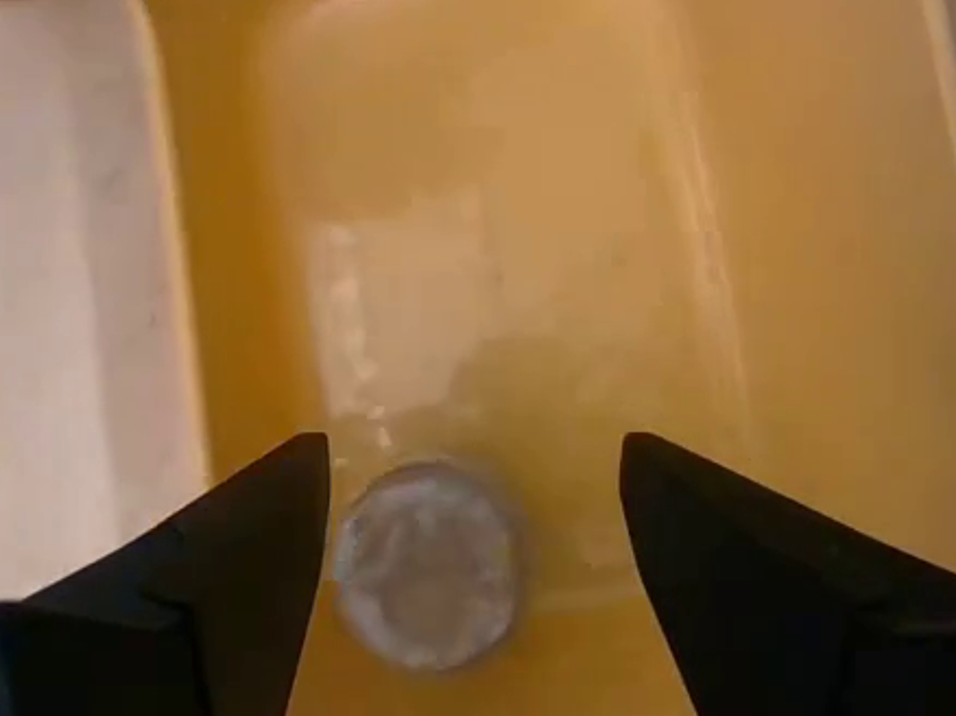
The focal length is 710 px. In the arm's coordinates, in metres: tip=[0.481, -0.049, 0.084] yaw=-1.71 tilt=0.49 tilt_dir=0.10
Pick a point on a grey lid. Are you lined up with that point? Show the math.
Grey lid: pixel (431, 564)
Spot straight below the gripper: (478, 468)
Offset right in the picture ≈ -0.009 m
Offset up in the picture ≈ -0.017 m
Picture right, in the arm's axes = (cos(yaw), sin(yaw)) = (cos(-1.71), sin(-1.71)) = (-0.139, -0.990)
Picture up, in the arm's axes = (-sin(yaw), cos(yaw)) = (0.990, -0.139)
Move = offset right × picture right + offset up × picture up = -0.009 × (-0.139, -0.990) + (-0.017) × (0.990, -0.139) = (-0.016, 0.011) m
New position = tip + move = (0.481, -0.049) + (-0.016, 0.011) = (0.465, -0.038) m
Length of the move = √((-0.016)² + 0.011²) = 0.019 m
Lined up (within 0.02 m)? 0.019 < 0.02, so yes
